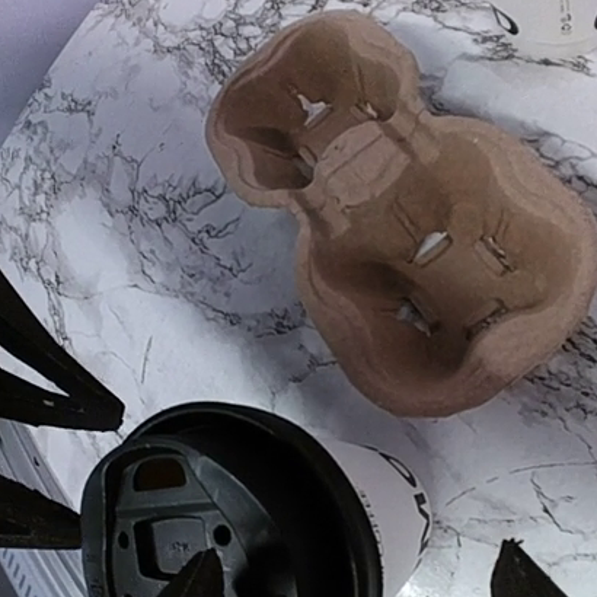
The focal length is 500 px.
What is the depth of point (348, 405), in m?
0.226
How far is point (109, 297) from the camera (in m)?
0.311
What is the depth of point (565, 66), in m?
0.217
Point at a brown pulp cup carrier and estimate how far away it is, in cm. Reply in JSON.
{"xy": [449, 259], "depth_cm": 21.9}
